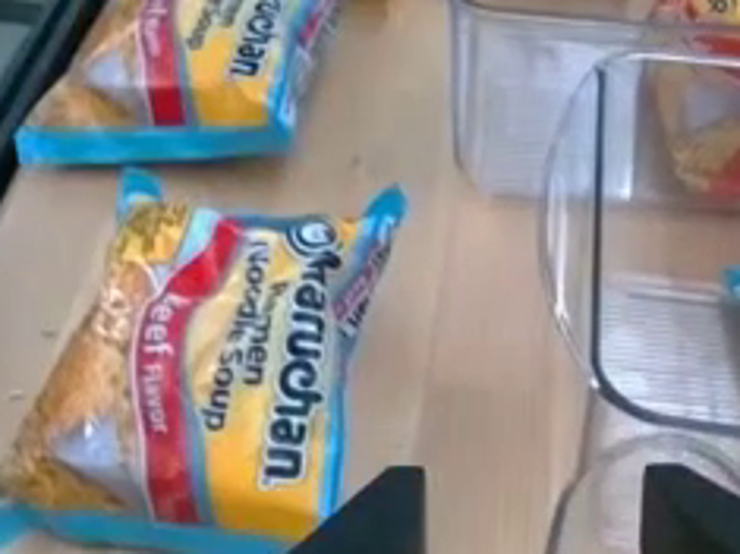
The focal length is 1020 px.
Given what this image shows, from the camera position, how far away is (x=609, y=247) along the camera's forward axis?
16.89 inches

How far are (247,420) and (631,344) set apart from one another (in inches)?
6.29

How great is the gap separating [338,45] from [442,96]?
6.4 cm

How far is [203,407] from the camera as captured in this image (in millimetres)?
321

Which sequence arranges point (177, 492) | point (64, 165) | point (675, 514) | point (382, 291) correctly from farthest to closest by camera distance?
1. point (64, 165)
2. point (382, 291)
3. point (177, 492)
4. point (675, 514)

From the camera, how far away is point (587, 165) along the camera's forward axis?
319 millimetres

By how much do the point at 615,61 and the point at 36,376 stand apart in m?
0.237

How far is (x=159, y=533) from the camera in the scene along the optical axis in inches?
12.76

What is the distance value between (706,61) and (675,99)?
47 mm

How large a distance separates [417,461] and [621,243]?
0.140 metres

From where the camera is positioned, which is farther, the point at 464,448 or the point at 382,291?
the point at 382,291

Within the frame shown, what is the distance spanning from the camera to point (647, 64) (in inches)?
14.34

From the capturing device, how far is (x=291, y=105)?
45.0 centimetres

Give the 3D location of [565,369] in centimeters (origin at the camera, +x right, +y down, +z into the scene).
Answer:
(7.5, 3.6, 38.5)

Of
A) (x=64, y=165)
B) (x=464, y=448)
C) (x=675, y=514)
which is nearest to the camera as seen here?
(x=675, y=514)

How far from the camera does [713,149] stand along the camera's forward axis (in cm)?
41.0

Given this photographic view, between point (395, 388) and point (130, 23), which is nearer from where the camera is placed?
point (395, 388)

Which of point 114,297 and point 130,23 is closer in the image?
point 114,297

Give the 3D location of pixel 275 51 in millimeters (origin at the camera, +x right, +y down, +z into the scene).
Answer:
(-39, -94, 442)

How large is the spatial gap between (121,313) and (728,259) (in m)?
0.248

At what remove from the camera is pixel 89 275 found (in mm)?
418

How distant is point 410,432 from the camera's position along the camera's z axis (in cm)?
36.7

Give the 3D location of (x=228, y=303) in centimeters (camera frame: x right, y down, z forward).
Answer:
(-4.6, 0.9, 34.2)
